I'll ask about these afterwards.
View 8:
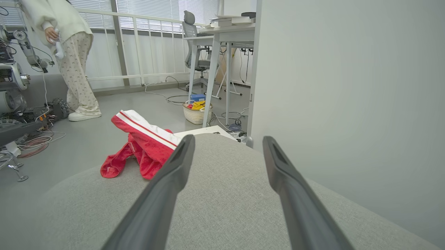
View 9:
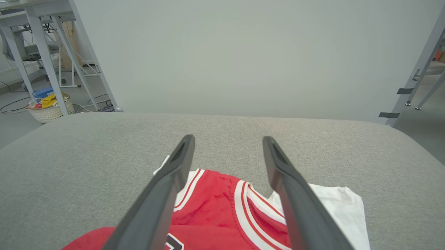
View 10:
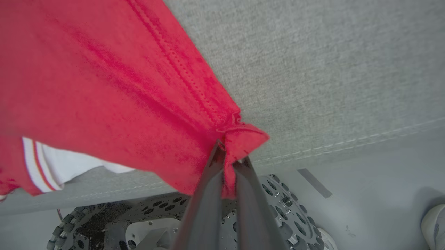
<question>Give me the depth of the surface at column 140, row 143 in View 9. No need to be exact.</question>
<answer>38 cm</answer>
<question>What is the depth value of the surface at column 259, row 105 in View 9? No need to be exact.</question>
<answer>68 cm</answer>
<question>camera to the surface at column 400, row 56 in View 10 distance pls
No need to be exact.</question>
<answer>9 cm</answer>
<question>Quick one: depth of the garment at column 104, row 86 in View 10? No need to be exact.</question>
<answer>10 cm</answer>
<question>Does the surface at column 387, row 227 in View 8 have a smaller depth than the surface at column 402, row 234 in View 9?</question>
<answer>nope</answer>
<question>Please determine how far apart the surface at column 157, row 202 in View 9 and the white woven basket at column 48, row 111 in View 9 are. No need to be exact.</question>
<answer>168 cm</answer>
